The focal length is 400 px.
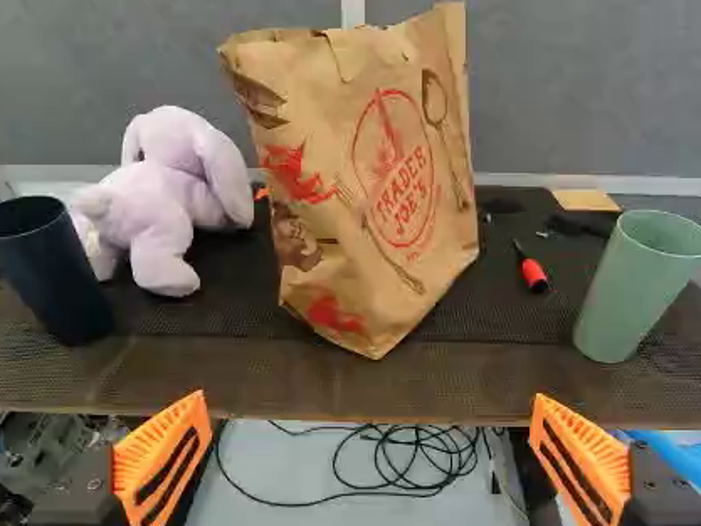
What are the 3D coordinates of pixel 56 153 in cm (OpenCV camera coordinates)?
(-74.1, -26.9, 108.5)

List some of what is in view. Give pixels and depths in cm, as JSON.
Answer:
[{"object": "dark cup", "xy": [52, 273], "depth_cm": 46.6}, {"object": "green cup", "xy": [643, 286], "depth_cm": 40.3}, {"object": "brown paper bag", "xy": [363, 189], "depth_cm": 46.2}, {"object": "lilac plush toy", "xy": [163, 199], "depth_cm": 60.3}, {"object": "dark counter", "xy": [488, 392], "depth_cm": 44.4}]

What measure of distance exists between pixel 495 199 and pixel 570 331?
1.432ft

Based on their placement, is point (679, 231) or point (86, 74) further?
point (86, 74)

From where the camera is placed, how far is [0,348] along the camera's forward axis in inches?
20.91

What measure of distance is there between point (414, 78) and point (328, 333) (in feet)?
1.112

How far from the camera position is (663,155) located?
3.102 ft

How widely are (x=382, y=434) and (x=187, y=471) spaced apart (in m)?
1.052

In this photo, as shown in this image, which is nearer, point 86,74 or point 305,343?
point 305,343

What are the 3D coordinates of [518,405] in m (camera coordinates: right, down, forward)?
(0.190, 0.161, 0.426)

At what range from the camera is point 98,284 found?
53.7 cm

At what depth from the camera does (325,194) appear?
0.384 metres

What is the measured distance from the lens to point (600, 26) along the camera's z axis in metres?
0.829

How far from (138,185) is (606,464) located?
2.056 feet

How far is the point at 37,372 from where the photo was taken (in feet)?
1.620

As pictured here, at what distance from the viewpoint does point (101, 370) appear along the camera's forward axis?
1.621 feet

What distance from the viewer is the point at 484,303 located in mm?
581
